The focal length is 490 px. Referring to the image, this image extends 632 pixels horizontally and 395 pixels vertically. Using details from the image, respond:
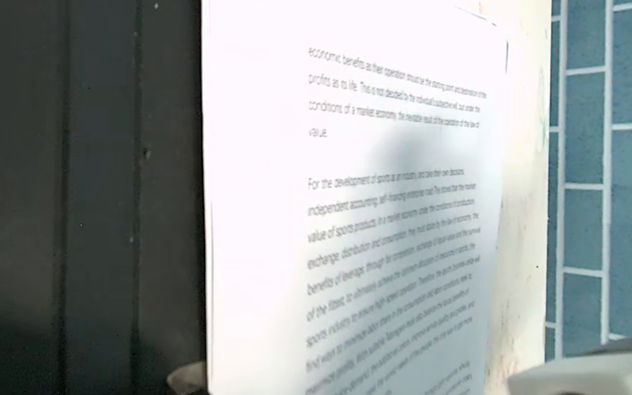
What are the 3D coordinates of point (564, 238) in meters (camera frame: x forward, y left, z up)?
(0.683, -0.279, -0.042)

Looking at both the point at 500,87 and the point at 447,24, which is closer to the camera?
the point at 447,24

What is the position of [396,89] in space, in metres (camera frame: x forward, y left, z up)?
(0.198, -0.028, 0.039)

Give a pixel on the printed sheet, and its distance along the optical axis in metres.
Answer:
(355,218), 0.166 metres

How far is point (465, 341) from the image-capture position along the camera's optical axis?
11.33 inches

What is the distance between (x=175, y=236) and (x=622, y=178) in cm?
66.3

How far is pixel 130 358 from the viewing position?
8.7 centimetres

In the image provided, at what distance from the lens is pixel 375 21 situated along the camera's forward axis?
0.599 feet

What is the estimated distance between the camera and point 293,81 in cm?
13.2

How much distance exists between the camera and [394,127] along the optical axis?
19.6cm

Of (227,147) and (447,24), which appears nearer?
(227,147)

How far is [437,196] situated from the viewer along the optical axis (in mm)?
242

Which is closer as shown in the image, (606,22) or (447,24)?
(447,24)

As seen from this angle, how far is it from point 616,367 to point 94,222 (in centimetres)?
10.8

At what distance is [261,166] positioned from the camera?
0.392 feet

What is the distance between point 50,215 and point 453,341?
0.760 feet

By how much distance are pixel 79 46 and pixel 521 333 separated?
19.41 inches

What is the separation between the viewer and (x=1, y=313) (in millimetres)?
64
